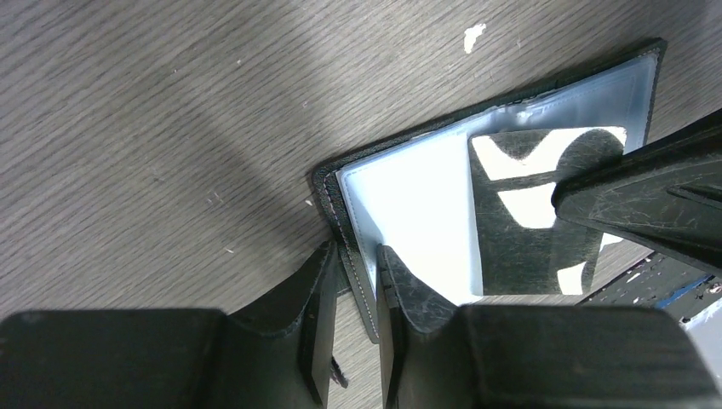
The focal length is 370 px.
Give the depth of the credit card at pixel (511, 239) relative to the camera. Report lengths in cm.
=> Its depth is about 16.4 centimetres.
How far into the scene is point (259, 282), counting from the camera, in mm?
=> Close to 149 millimetres.
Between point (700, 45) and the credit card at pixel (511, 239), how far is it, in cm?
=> Estimated: 12.2 centimetres.
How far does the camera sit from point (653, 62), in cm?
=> Around 15.2 centimetres.
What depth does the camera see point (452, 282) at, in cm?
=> Somewhere near 17.6 centimetres.
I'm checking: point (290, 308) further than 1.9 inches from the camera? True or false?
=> true
